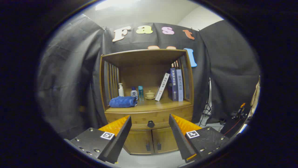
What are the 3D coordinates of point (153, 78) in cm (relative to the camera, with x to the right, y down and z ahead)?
(2.8, -9.8, 75.3)

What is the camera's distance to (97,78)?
0.703 m

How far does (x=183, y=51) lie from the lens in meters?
0.421

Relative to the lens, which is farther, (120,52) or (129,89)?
(129,89)

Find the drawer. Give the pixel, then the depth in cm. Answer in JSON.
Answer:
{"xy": [139, 119], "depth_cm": 38.2}

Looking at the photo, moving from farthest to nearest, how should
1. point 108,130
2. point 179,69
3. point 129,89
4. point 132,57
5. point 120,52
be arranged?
point 129,89, point 179,69, point 132,57, point 120,52, point 108,130

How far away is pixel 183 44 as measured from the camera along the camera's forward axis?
0.841 meters

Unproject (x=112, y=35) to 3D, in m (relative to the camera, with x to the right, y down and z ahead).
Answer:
(-0.570, -0.874, 0.750)

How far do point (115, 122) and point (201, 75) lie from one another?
1.075 m

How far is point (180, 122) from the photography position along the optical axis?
10.5 centimetres

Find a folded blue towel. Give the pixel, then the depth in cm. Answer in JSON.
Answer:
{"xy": [122, 101], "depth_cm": 44.5}

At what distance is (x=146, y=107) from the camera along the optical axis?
448 millimetres

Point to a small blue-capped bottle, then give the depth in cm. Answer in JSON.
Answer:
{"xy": [133, 93], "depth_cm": 67.0}

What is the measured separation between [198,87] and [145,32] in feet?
3.658

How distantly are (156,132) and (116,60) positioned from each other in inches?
24.41

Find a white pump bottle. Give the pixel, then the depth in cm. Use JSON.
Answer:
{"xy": [121, 90], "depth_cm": 62.9}

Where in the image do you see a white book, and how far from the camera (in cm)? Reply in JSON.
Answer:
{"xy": [161, 86], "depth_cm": 58.4}

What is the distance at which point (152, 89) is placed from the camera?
0.753 metres

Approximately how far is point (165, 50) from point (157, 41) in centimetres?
57.1

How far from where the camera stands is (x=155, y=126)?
15.28 inches

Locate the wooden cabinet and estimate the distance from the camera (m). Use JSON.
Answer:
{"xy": [149, 130], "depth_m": 0.387}

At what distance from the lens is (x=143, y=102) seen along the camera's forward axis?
590 mm

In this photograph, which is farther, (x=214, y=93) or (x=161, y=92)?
(x=214, y=93)
